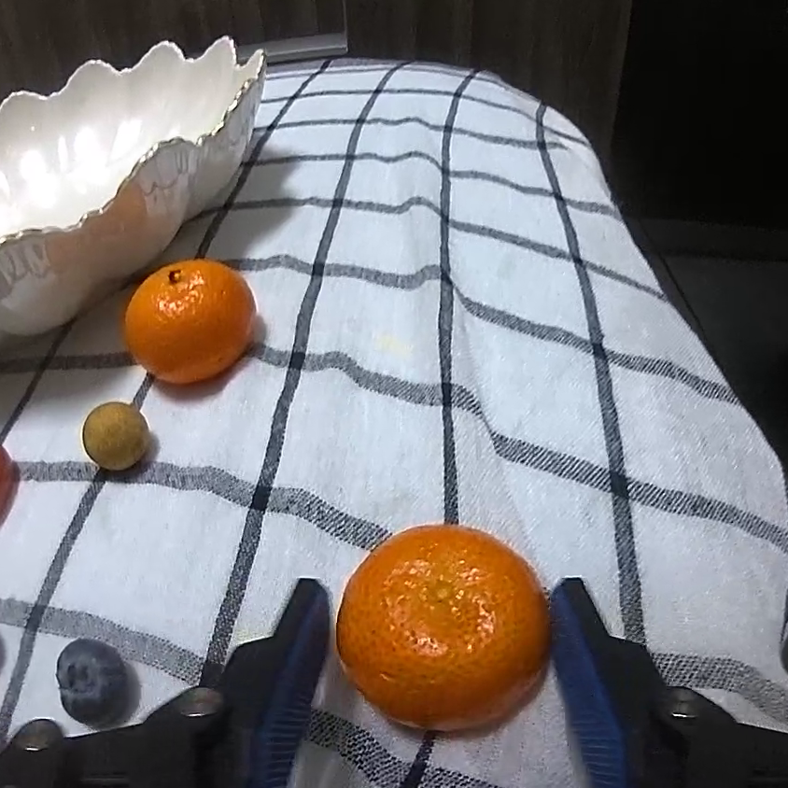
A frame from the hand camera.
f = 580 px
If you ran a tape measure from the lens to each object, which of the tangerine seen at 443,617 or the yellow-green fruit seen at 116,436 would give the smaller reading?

the tangerine

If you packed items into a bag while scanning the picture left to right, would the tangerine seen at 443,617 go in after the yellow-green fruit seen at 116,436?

yes

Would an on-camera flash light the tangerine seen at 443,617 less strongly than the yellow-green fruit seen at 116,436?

no

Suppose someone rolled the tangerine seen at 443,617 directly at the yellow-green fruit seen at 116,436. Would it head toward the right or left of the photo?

left

